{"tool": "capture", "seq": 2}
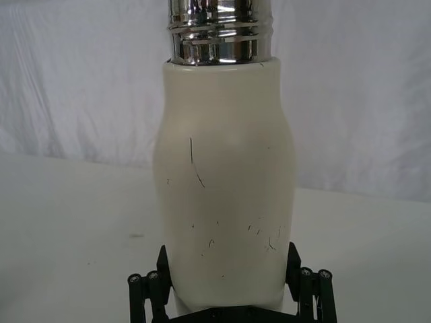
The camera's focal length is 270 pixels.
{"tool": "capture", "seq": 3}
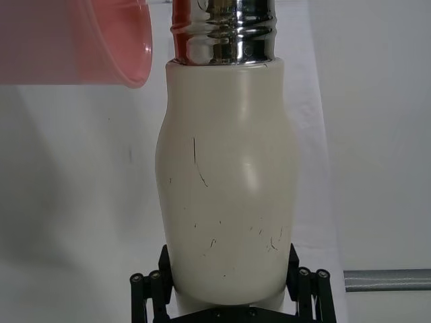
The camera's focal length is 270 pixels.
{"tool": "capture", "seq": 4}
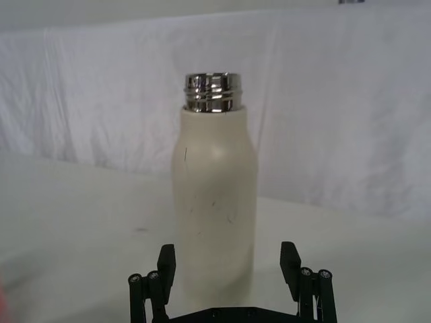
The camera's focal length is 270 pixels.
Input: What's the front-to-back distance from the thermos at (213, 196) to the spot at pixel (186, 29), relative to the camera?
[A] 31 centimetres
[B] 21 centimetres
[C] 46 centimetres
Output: A
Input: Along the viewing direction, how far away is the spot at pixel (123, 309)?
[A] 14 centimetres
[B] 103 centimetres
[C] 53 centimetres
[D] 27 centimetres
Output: D
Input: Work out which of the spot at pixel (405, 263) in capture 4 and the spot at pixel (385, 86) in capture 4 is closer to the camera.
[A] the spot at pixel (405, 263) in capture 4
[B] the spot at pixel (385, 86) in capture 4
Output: A
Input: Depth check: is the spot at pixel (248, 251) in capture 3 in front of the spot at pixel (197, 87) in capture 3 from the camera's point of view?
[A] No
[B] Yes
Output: A
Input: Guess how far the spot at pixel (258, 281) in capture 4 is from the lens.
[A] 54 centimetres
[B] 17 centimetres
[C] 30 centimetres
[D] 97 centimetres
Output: C
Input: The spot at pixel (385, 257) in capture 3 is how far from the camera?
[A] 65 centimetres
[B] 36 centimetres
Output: A
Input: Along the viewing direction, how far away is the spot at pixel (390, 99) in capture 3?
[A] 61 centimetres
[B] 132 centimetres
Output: A
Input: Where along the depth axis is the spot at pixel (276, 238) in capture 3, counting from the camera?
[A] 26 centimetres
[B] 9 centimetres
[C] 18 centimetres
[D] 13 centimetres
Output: D
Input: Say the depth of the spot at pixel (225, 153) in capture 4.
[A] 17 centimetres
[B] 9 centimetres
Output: A
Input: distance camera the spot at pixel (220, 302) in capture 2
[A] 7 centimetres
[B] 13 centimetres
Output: B
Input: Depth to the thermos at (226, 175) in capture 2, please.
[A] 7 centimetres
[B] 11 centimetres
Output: B
